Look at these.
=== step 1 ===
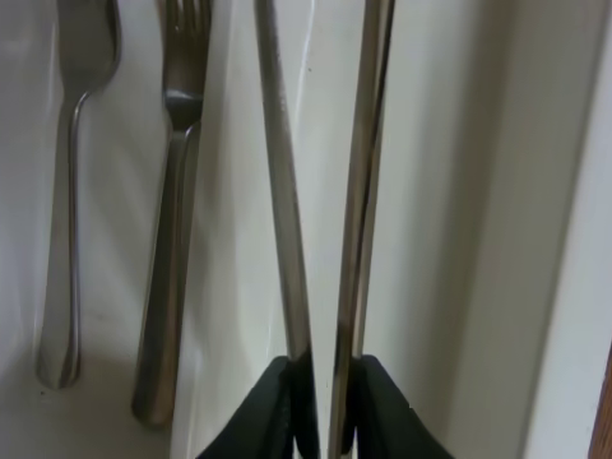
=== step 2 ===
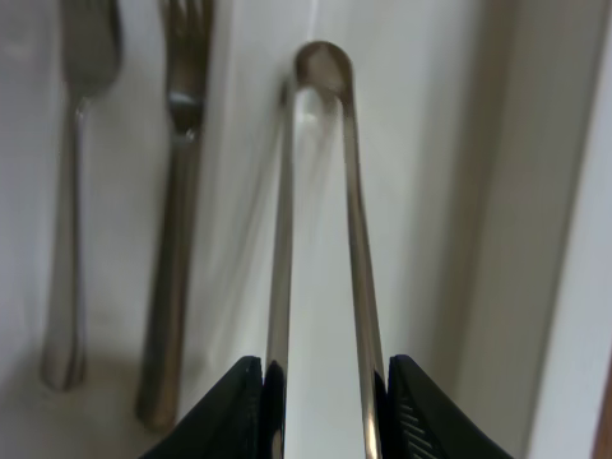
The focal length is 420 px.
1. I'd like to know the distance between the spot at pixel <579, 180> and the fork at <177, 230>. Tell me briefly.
Roughly 0.141 m.
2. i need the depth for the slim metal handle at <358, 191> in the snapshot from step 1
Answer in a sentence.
The camera is 0.155 m from the slim metal handle at <358, 191> in the snapshot from step 1.
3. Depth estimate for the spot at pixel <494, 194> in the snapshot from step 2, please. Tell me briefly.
Roughly 0.141 m.
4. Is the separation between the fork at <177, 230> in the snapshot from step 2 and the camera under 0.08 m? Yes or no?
no
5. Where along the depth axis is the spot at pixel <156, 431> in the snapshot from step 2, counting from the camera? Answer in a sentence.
I'd say 0.180 m.
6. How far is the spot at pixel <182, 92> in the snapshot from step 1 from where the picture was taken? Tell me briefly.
Estimated at 0.165 m.
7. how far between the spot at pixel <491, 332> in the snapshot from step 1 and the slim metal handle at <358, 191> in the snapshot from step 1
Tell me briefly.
Close to 0.067 m.
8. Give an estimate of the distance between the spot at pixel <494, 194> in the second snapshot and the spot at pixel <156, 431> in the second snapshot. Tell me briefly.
About 0.168 m, straight-line.
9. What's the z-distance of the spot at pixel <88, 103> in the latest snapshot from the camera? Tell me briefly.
Approximately 0.173 m.
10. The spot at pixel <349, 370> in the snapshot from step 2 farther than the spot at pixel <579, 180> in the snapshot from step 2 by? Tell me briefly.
Close to 0.063 m.
